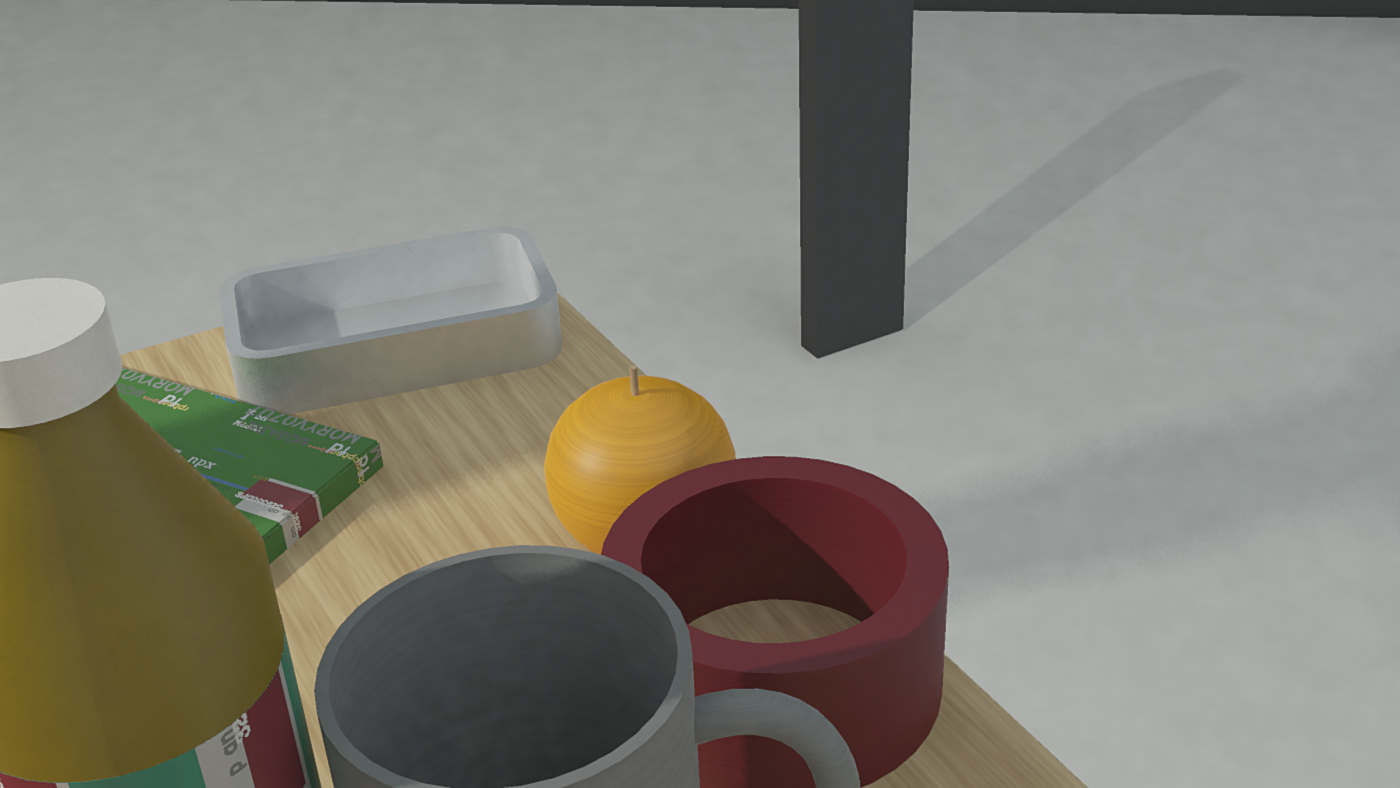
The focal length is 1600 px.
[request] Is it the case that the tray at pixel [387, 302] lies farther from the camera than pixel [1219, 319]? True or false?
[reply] false
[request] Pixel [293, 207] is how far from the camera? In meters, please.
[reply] about 2.66 m
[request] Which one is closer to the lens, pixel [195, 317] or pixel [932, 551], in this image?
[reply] pixel [932, 551]
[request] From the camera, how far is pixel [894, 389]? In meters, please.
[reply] about 2.11 m
